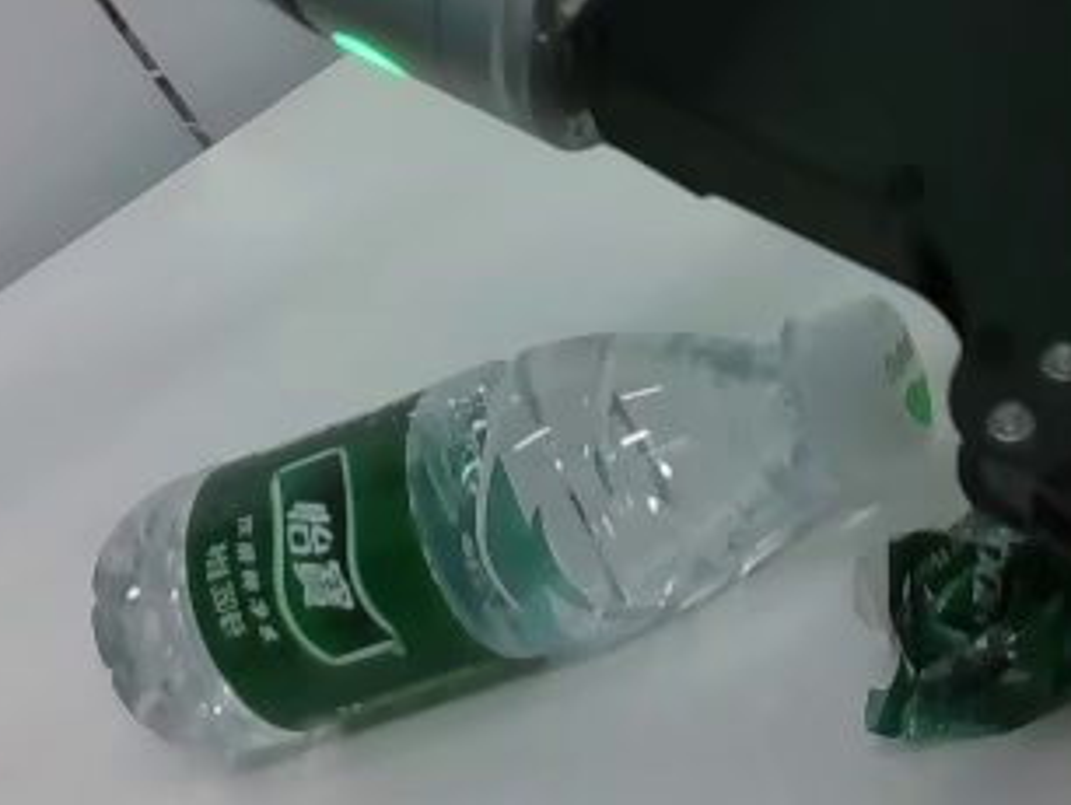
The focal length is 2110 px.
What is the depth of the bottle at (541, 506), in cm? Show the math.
True size ~ 18.0 cm
Endpoints: (107, 660), (922, 373)
Apparent size = sqrt((922 - 107)**2 + (660 - 373)**2) = 864 px
Depth = focal length * true size / apparent size = 2110 * 18.0 / 864 = 44.0 cm
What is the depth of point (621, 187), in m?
0.623
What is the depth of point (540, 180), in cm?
65.8
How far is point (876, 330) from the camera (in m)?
0.406
